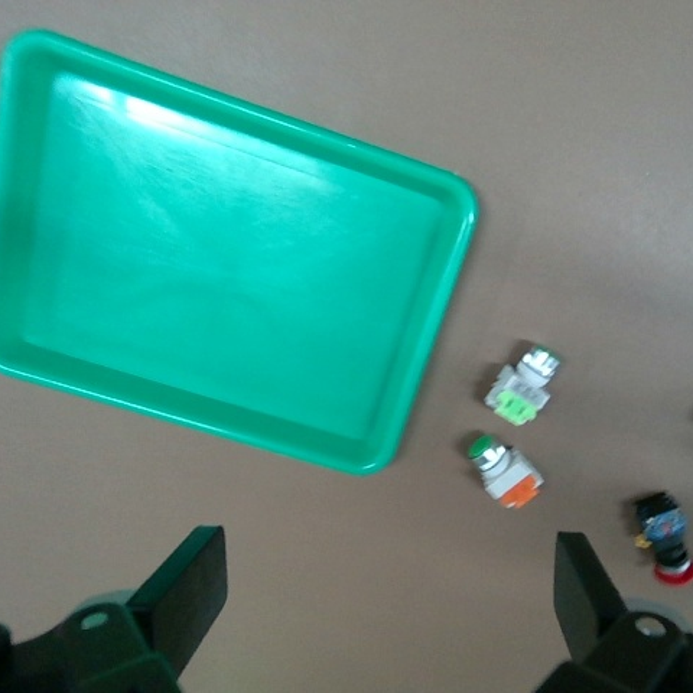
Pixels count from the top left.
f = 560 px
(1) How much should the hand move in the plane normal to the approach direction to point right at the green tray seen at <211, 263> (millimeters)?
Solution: 158 millimeters to the left / 108 millimeters up
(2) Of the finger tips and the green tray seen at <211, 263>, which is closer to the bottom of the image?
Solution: the finger tips
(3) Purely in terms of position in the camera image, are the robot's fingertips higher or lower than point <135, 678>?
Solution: higher
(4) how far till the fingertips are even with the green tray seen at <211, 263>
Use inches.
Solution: 11.1 inches
